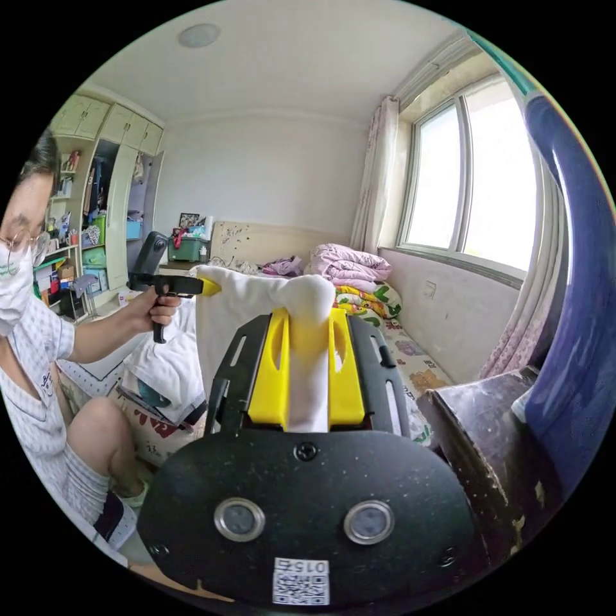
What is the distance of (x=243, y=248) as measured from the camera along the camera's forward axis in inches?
105.95

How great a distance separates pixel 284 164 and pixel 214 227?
151.5cm

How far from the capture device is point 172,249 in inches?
87.42

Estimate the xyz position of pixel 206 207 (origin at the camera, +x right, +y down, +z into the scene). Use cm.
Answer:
(-166.2, -176.5, 241.8)

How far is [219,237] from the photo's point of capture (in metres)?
2.579

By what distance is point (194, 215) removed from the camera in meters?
2.410

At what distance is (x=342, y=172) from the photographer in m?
2.355

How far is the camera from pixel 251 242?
268.9 centimetres

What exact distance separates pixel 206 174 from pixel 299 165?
5.105 ft

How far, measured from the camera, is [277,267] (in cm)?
253.4

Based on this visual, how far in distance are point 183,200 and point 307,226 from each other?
220.9cm

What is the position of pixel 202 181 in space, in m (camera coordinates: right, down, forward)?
(-1.732, -2.182, 2.208)

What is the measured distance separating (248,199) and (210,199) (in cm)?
65.6

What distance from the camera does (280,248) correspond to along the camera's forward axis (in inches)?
109.00

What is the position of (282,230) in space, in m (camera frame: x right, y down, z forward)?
(-0.394, -1.337, 2.698)

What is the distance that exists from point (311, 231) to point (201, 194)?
78.28 inches

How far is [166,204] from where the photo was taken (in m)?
2.211

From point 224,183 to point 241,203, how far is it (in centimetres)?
48.0
